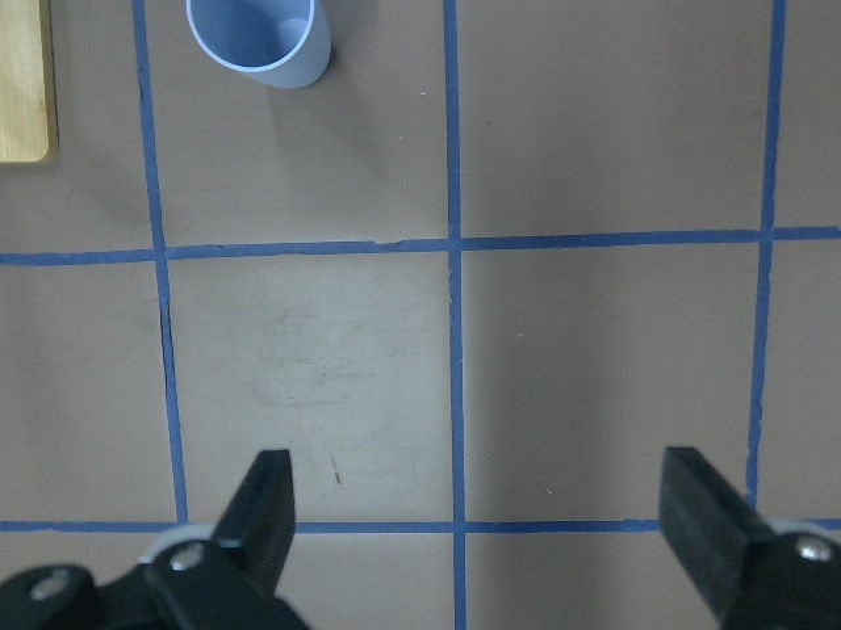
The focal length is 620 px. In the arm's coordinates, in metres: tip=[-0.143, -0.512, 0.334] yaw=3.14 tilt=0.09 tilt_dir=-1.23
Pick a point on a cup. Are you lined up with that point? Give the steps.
Cup: at (270, 40)
Going straight down, the gripper lands at: (468, 311)
Offset right in the image ≈ -0.148 m
Offset up in the image ≈ 0.208 m
Image right, in the arm's axes = (cos(yaw), sin(yaw)) = (cos(3.14), sin(3.14)) = (-1.000, 0.002)
Image up, in the arm's axes = (-sin(yaw), cos(yaw)) = (-0.002, -1.000)
Move = offset right × image right + offset up × image up = -0.148 × (-1.000, 0.002) + 0.208 × (-0.002, -1.000) = (0.148, -0.208) m
New position = tip + move = (-0.143, -0.512) + (0.148, -0.208) = (0.005, -0.720) m
Length of the move = √(0.148² + (-0.208)²) = 0.255 m
Lined up (within 0.02 m)? 0.255 ≥ 0.02, so no
